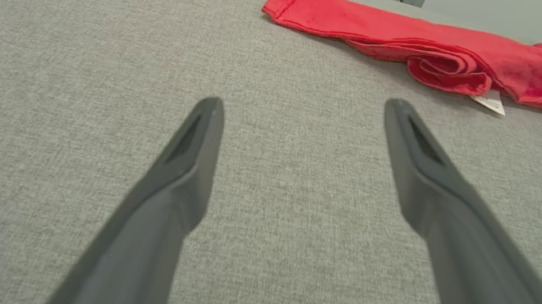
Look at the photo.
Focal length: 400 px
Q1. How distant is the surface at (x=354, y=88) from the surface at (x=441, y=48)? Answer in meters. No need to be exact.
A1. 0.07 m or so.

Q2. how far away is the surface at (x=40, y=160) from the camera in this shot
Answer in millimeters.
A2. The surface at (x=40, y=160) sits about 191 mm away.

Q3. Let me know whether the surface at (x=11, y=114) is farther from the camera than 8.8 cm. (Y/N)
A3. Y

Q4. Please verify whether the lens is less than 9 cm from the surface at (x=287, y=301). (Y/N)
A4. N

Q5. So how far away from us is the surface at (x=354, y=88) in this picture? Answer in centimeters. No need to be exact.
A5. 27 cm from the camera.

